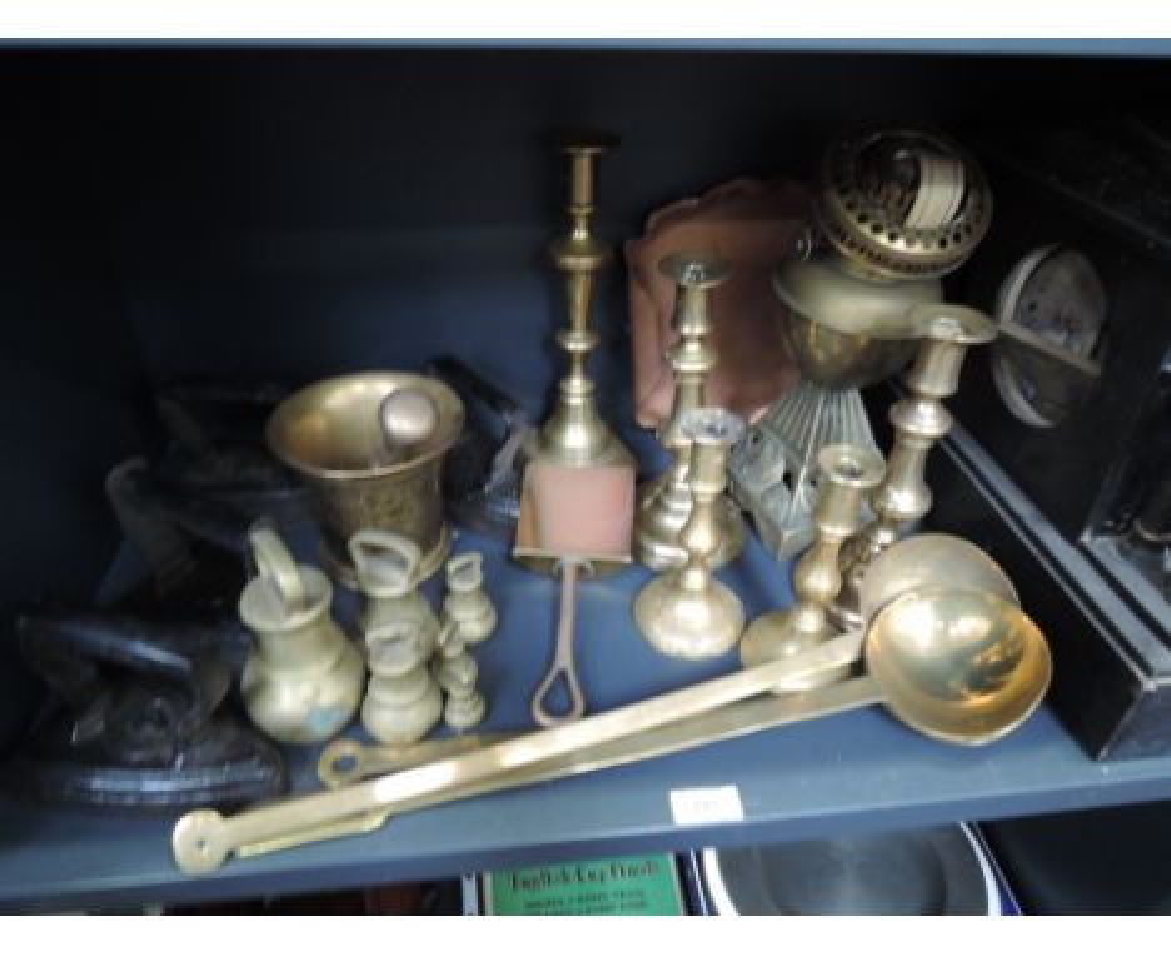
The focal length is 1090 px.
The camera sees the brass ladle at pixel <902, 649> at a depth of 24.2 inches.
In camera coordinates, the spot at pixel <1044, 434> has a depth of 24.9 inches.
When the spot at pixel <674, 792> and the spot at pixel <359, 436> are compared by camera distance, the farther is the spot at pixel <359, 436>.
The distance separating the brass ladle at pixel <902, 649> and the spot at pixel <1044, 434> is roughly 6.0 inches.
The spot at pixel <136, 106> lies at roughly 27.9 inches from the camera.
